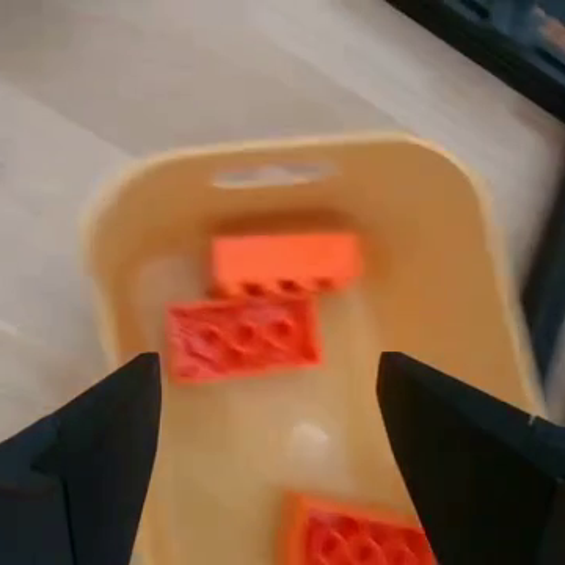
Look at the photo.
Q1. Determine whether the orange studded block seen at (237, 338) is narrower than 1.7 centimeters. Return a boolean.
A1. False

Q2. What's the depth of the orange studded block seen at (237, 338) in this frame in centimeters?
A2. 20

